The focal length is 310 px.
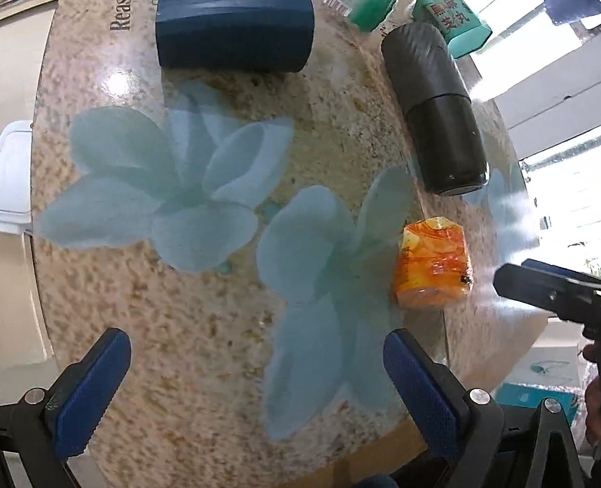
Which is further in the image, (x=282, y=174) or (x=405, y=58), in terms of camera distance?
(x=405, y=58)

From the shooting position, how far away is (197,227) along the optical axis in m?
0.20

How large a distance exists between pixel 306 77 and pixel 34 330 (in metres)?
0.92

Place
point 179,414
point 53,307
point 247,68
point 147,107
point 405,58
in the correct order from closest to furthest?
point 53,307
point 179,414
point 147,107
point 247,68
point 405,58

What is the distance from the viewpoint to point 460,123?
238 millimetres

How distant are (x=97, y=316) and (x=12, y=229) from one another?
1.739 feet

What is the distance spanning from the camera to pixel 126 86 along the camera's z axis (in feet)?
0.61

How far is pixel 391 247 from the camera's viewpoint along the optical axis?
26.0 centimetres

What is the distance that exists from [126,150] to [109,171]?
0.02 m

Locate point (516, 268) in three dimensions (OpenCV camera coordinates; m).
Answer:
(0.120, 0.013, 0.137)

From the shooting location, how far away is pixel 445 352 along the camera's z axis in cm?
27.4

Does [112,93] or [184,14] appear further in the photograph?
[112,93]

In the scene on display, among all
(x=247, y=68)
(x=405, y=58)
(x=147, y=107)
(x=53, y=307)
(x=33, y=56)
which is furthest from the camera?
(x=33, y=56)

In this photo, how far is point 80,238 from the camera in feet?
0.53

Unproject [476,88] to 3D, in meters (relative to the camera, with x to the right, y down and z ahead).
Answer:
(0.312, -0.262, 0.410)

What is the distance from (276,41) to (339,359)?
0.24m

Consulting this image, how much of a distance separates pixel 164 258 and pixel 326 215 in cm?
12.5

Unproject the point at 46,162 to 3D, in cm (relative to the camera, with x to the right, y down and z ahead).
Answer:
(-17.8, -6.0, 15.5)

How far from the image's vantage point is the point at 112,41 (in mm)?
184

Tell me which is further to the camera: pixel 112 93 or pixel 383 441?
pixel 383 441

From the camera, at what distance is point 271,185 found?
222mm

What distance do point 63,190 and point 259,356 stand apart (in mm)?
180

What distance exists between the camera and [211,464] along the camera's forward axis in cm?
17.1
